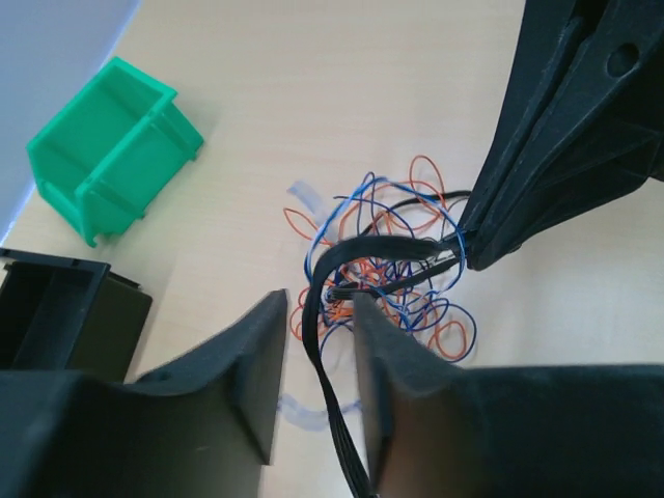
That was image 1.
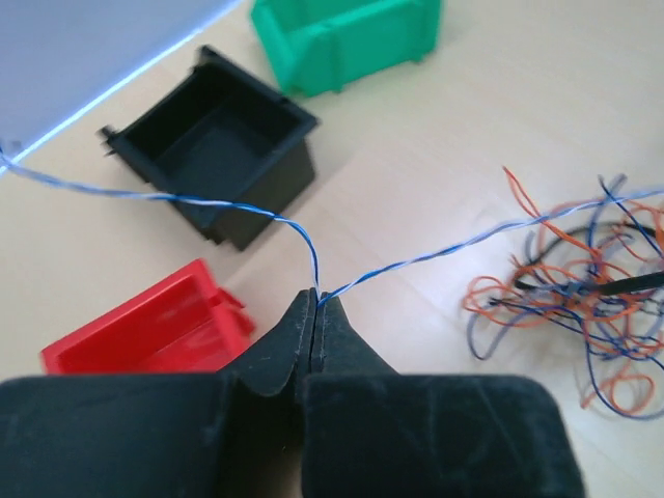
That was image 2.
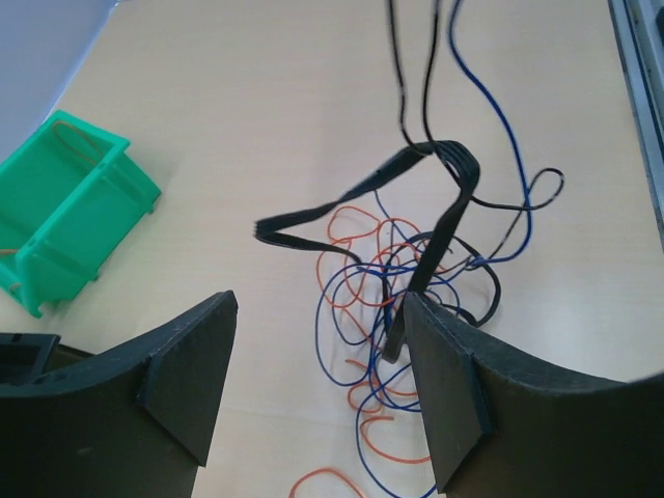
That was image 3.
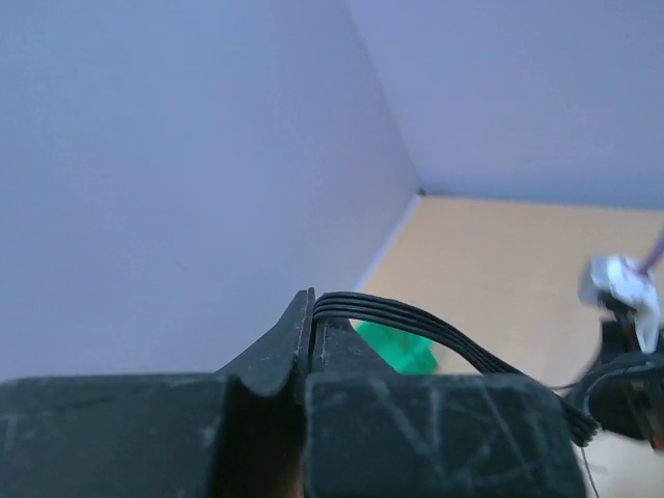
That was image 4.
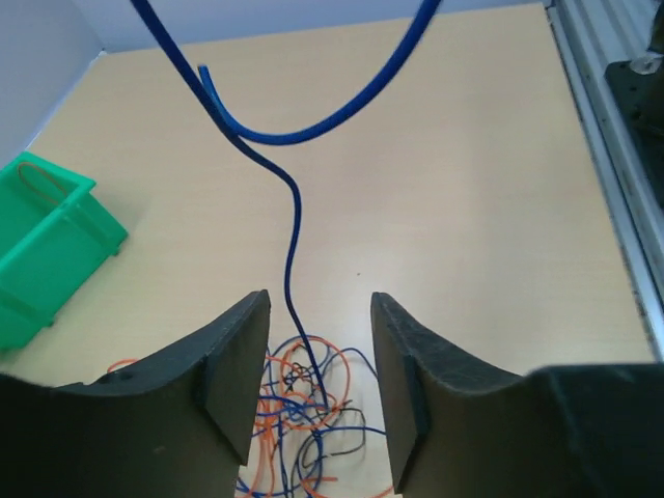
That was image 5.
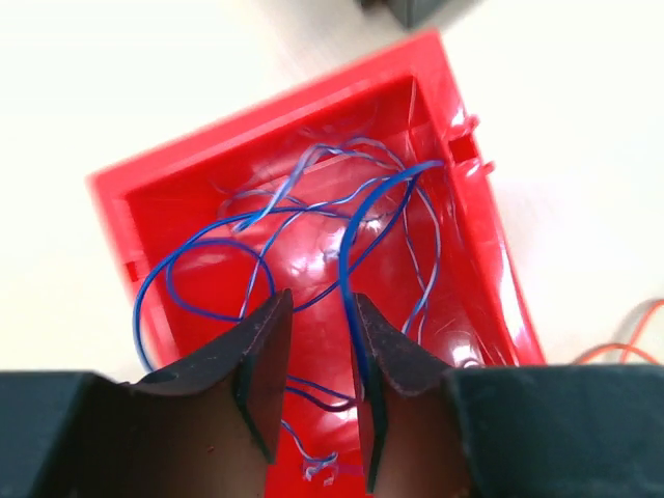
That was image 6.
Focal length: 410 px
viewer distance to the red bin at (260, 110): 125 mm
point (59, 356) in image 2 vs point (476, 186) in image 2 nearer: Point (59, 356) in image 2
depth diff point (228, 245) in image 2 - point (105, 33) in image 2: -58 mm
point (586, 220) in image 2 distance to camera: 331 mm
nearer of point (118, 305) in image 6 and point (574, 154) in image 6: Point (574, 154) in image 6
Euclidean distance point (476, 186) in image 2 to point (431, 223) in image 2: 55 mm
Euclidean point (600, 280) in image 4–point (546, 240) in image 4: 469 mm
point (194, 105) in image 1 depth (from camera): 505 mm
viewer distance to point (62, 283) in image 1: 440 mm
